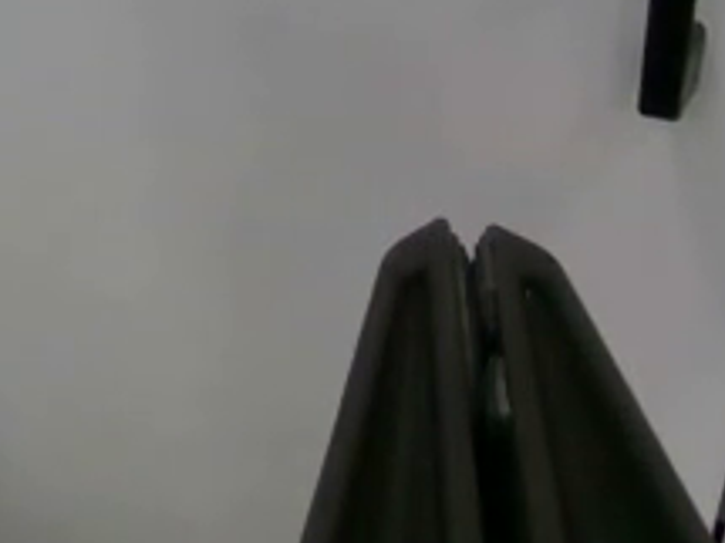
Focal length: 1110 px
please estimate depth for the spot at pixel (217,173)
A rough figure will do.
I'd say 38 cm.
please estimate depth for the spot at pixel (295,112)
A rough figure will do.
I'd say 35 cm.
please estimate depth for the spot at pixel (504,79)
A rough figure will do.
I'd say 31 cm.
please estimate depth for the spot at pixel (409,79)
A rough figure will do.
I'd say 32 cm.
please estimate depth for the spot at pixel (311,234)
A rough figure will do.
I'd say 38 cm.
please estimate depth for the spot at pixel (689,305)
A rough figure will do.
I'd say 32 cm.
